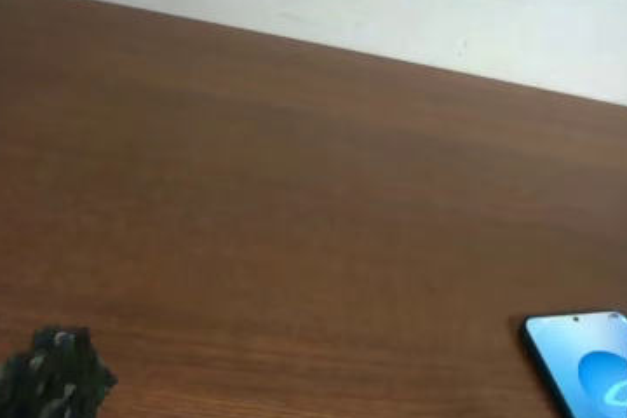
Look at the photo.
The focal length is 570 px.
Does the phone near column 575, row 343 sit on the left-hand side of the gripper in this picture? no
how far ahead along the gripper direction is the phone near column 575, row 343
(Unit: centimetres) 17.2 cm
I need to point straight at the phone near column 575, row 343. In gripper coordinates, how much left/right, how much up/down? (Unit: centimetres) right: 11.8 cm and down: 16.6 cm
